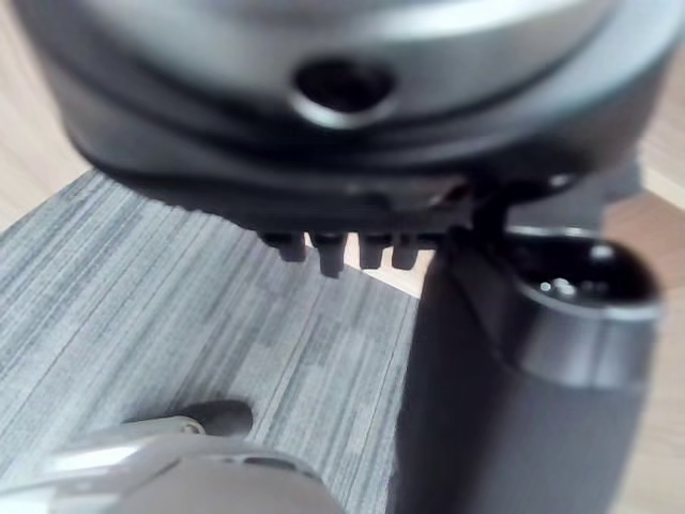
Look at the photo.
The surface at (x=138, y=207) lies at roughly 53.0 cm from the camera.
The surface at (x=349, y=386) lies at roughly 53.3 cm from the camera.
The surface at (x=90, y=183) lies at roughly 51.9 cm from the camera.
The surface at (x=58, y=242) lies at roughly 48.2 cm from the camera.
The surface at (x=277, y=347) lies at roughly 52.1 cm from the camera.
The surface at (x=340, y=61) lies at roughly 3.7 cm from the camera.
